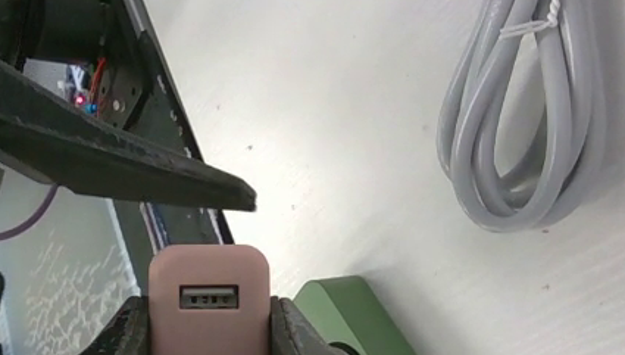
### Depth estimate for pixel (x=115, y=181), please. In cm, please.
It's 16.1 centimetres away.

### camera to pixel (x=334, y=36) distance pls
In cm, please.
I'd estimate 33.8 centimetres.

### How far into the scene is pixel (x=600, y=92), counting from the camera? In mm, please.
227 millimetres, roughly.

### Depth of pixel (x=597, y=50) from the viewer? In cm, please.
Roughly 24.2 centimetres.

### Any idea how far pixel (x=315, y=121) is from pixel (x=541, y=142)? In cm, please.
Roughly 13.0 centimetres.

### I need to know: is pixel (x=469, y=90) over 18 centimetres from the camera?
yes

